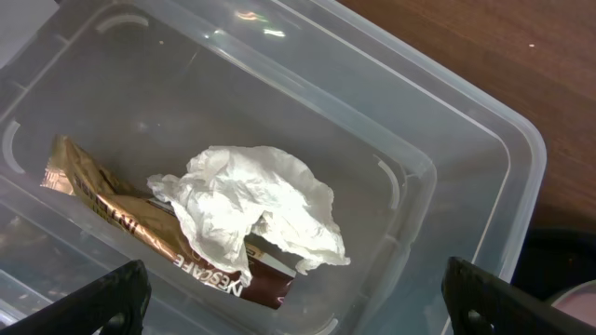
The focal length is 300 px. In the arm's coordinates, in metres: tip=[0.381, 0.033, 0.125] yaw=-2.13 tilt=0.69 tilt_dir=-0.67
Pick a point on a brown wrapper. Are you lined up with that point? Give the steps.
Brown wrapper: pixel (77, 177)
Going straight down, the gripper lands at: (282, 255)
Error right in the picture: about -0.129 m
Error up in the picture: about 0.046 m
Picture right, in the arm's axes = (cos(yaw), sin(yaw)) = (cos(-2.13), sin(-2.13)) = (-0.531, -0.848)
Picture up, in the arm's axes = (-sin(yaw), cos(yaw)) = (0.848, -0.531)
Move = error right * picture right + error up * picture up = -0.129 * (-0.531, -0.848) + 0.046 * (0.848, -0.531) = (0.108, 0.085) m
Target = tip + move = (0.381, 0.033) + (0.108, 0.085) = (0.489, 0.118) m
Distance to move = sqrt(0.108^2 + 0.085^2) = 0.137 m
Lined up (within 0.02 m)? 0.137 >= 0.02, so no
